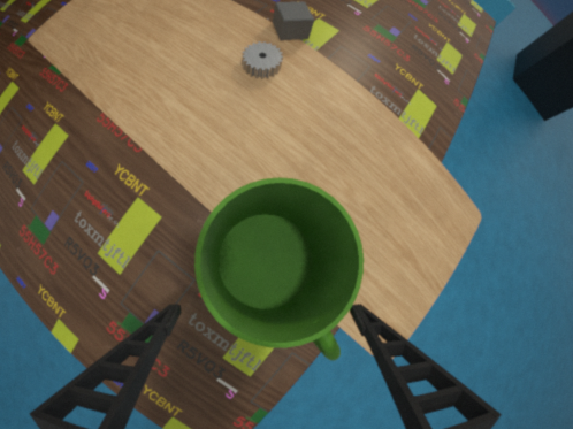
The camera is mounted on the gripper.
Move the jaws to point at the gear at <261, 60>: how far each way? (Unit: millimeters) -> That's 4 mm left and 191 mm up.
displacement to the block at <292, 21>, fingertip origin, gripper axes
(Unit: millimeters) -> Go 30 mm right, 244 mm up and 160 mm forward.
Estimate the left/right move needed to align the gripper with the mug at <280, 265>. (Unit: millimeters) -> Something like 13 mm right.
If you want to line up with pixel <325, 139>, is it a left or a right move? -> My answer: right.
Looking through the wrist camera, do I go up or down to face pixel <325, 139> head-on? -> Up in the wrist-cam view.
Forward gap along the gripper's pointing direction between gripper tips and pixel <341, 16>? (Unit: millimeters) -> It's 222 mm.
